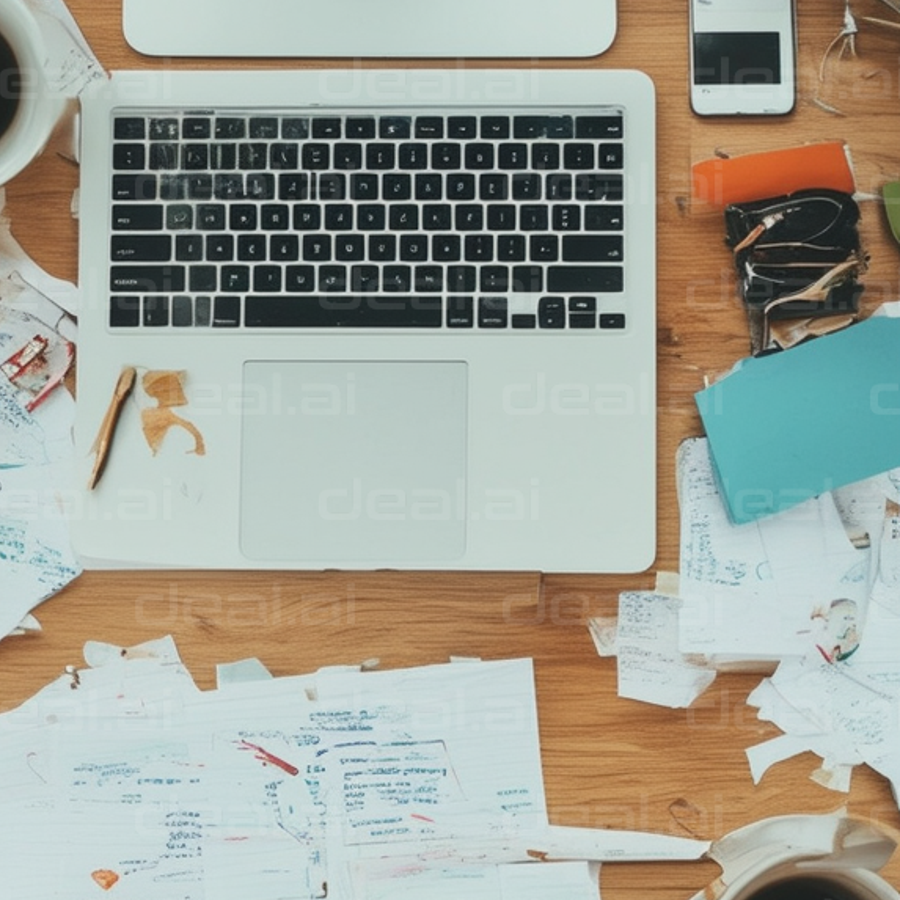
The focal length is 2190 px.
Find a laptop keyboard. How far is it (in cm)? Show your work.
Location: (366, 222)
Endpoints: (112, 222), (619, 222)
Size in the image = 619 - 112 = 507 px
Physical size: about 27.1 cm
Distance from the camera = focal length * physical size / size in the image = 2190 * 27.1 / 507 = 117.1 cm
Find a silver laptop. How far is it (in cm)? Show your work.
Location: (371, 319)
Endpoints: (84, 310), (654, 327)
Size in the image = sqrt((654 - 84)^2 + (327 - 310)^2) = 570 px
Physical size: about 30.4 cm
Distance from the camera = focal length * physical size / size in the image = 2190 * 30.4 / 570 = 116.8 cm
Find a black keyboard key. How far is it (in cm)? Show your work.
Location: (343, 313)
Endpoints: (244, 313), (442, 313)
Size in the image = 442 - 244 = 198 px
Physical size: about 10.6 cm
Distance from the camera = focal length * physical size / size in the image = 2190 * 10.6 / 198 = 117.2 cm
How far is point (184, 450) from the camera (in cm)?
116.9
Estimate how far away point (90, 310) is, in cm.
117.7
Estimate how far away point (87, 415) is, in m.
1.177
